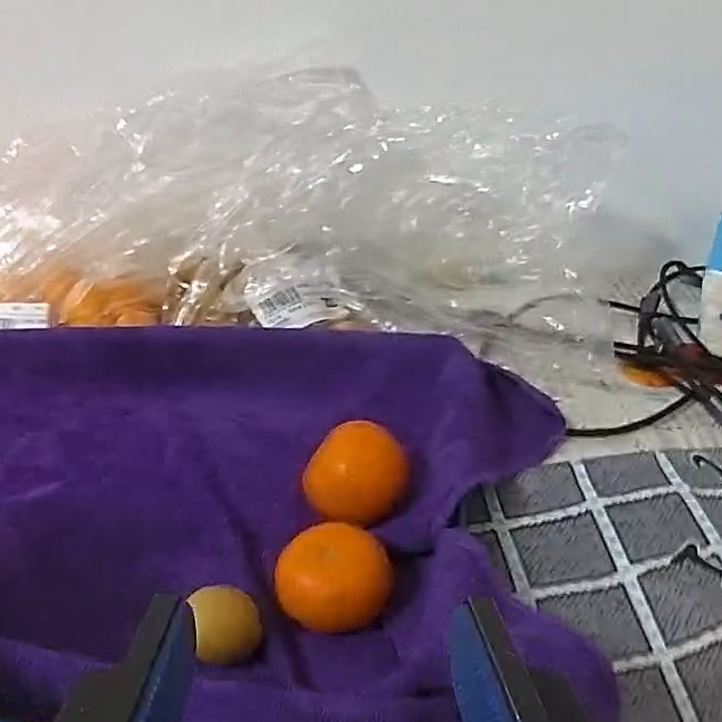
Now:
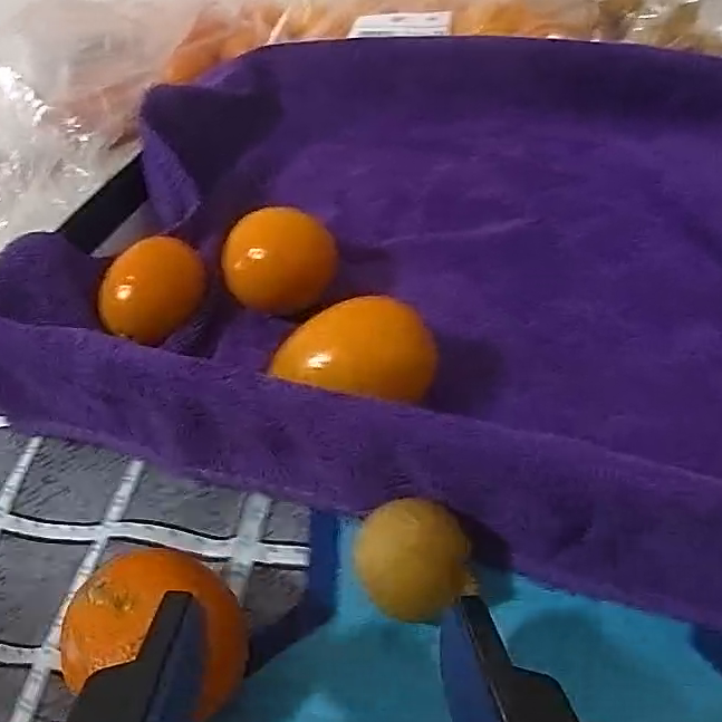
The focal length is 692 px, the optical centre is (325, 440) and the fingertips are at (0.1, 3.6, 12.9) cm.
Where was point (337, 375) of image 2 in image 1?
out of view
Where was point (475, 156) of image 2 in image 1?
[48, 429]
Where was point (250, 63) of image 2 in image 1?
out of view
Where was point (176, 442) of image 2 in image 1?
out of view
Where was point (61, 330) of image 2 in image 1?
out of view
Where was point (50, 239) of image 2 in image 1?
out of view
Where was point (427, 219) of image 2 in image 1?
[2, 485]
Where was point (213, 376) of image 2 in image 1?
out of view
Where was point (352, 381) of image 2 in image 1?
out of view
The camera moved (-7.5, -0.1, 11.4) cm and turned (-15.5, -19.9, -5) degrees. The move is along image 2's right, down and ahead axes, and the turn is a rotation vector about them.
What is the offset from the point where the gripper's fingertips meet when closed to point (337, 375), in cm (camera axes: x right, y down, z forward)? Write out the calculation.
Same point in image 1: out of view, so can't triangulate
Depth by eye ≈ 15.5 cm
Right of the camera = (x - centre x) · depth / focal length = (337 - 325) · 15.5 / 692 = 0.3 cm
Down from the camera = (y - centre y) · depth / focal length = (375 - 440) · 15.5 / 692 = -1.5 cm
Offset = (right, down, depth) - fingertips = (0.3, -1.5, 15.5) - (0.1, 3.6, 12.9) = (0.2, -5.1, 2.6) cm
Would the fingertips close on that exact spot? no
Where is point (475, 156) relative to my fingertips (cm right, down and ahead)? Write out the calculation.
Same point in image 1: (48, 429)
Lens distortion: too large to triangulate
Depth by eye ≈ 24.6 cm
Right of the camera ≈ 5.8 cm
Down from the camera ≈ -10.9 cm
Offset = (right, down, depth) - fingertips = (5.8, -10.9, 24.6) - (0.1, 3.6, 12.9) = (5.7, -14.5, 11.7) cm
Would the fingertips close on that exact spot? no
